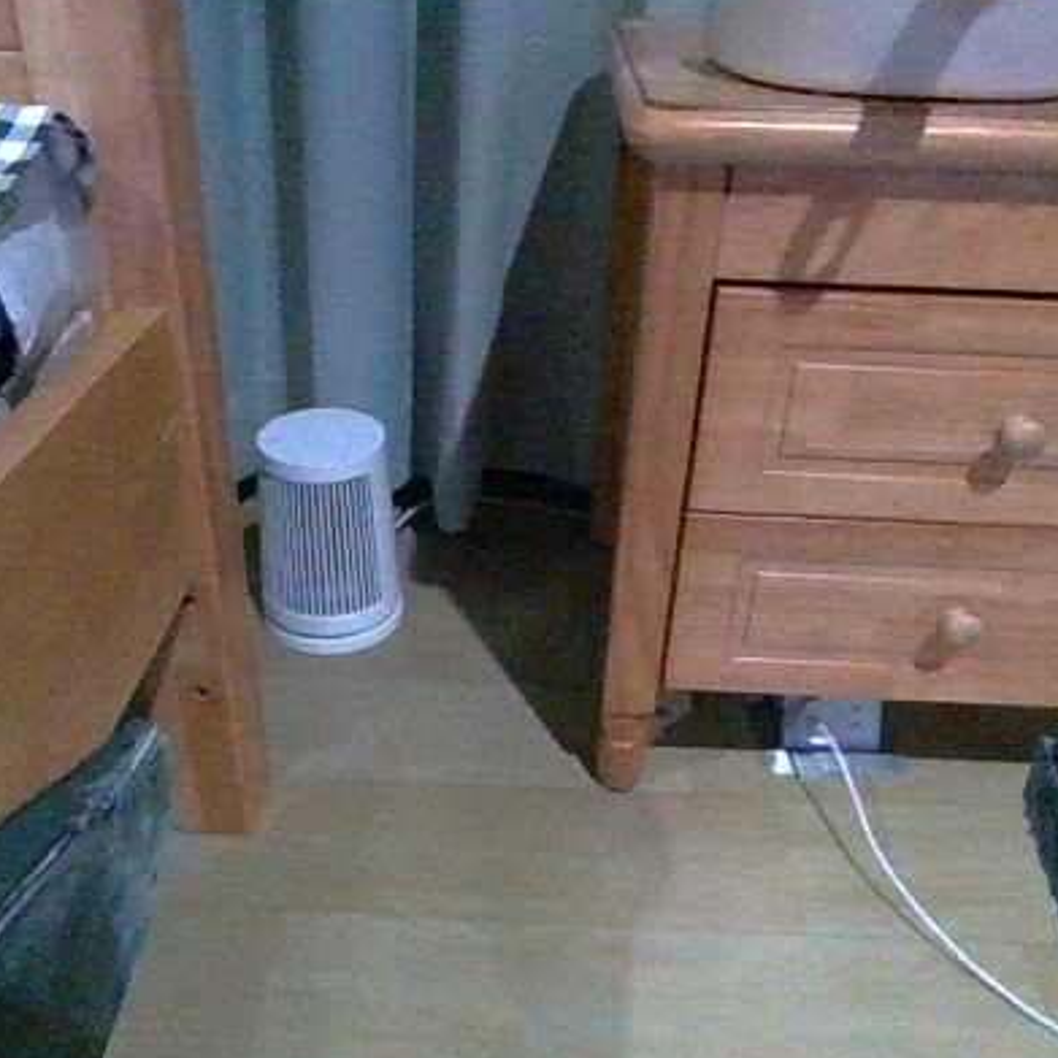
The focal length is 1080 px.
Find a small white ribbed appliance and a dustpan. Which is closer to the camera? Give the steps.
Small white ribbed appliance: at (326, 531), depth ≈ 94.5 cm
Dustpan: at (915, 12), depth ≈ 55.7 cm
Comparison: 55.7 < 94.5
Closer: dustpan
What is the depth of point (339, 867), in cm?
78.8
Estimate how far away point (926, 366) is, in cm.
63.6
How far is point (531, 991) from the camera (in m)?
0.705
